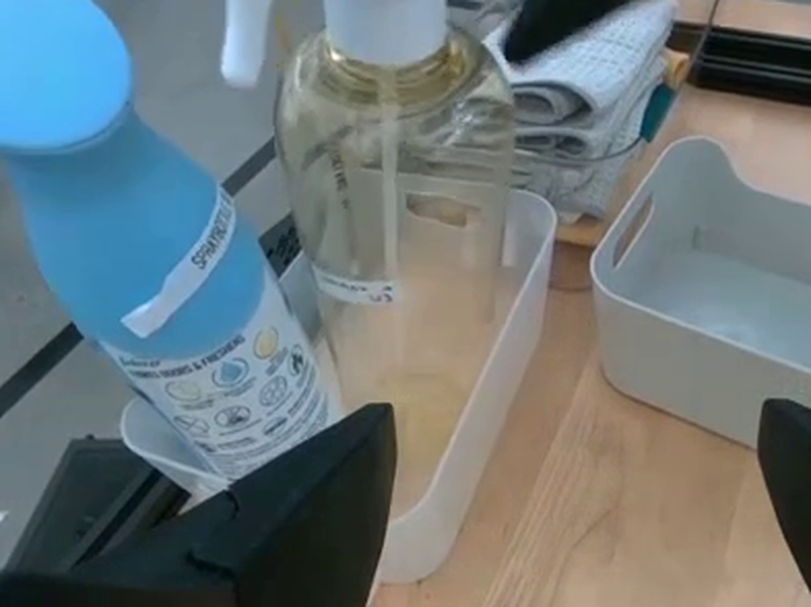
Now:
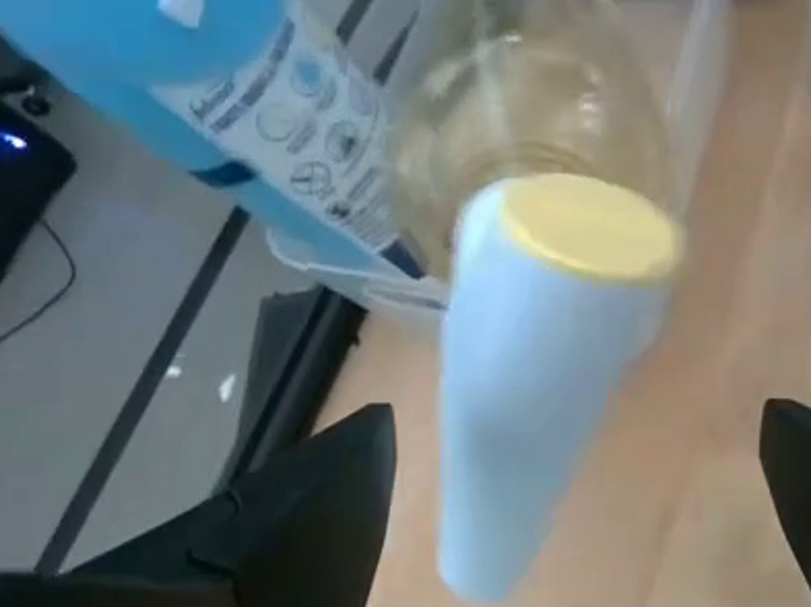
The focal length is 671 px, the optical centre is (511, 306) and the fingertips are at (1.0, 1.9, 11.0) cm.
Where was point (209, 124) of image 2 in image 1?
[129, 369]
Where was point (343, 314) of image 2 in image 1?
[170, 494]
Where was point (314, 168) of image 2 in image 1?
[197, 421]
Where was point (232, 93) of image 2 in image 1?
[156, 366]
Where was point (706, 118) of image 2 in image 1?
[518, 372]
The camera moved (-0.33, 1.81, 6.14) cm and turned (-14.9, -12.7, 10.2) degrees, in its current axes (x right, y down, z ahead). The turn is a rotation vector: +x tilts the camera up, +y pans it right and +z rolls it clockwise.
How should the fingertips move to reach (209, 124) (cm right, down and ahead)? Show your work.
Same point in image 1: (129, 369)
Lens distortion: small
Corrected for the turn = (129, 369) rotated by (14.9, 12.7, -10.2) degrees = (307, 244)
Disparity in y = 244 - 124 = 120 px
Pixels from centre = 244 - 306 = -62 px
Depth = (focal length * move down - pixels from centre * move ahead) / disparity = (671 * 1.81 - (-62) * 6.14) / 120 = (1214.51 - (-380.68)) / 120 = 1595.19 / 120 = 13.3 cm
Right of the camera = (x - centre x) * depth / focal length = (209 - 511) * 13.3 / 671 = -6.0 cm
Down from the camera = (y - centre y) * depth / focal length = (124 - 306) * 13.3 / 671 = -3.6 cm
Offset = (right, down, depth) - fingertips = (-6.0, -3.6, 13.3) - (1.0, 1.9, 11.0) = (-7.0, -5.5, 2.3) cm
Between the fingers? no
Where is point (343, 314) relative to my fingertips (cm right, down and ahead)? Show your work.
Same point in image 1: (170, 494)
Lens distortion: small
Corrected for the turn = (170, 494) rotated by (14.9, 12.7, -10.2) degrees = (370, 346)
Disparity in y = 346 - 314 = 32 px
Pixels from centre = 346 - 306 = 40 px
Depth = (focal length * move down - pixels from centre * move ahead) / disparity = (671 * 1.81 - 40 * 6.14) / 32 = (1214.51 - 245.6) / 32 = 968.91 / 32 = 30.3 cm
Right of the camera = (x - centre x) * depth / focal length = (343 - 511) * 30.3 / 671 = -7.6 cm
Down from the camera = (y - centre y) * depth / focal length = (314 - 306) * 30.3 / 671 = 0.4 cm
Offset = (right, down, depth) - fingertips = (-7.6, 0.4, 30.3) - (1.0, 1.9, 11.0) = (-8.6, -1.5, 19.3) cm
Between the fingers? no
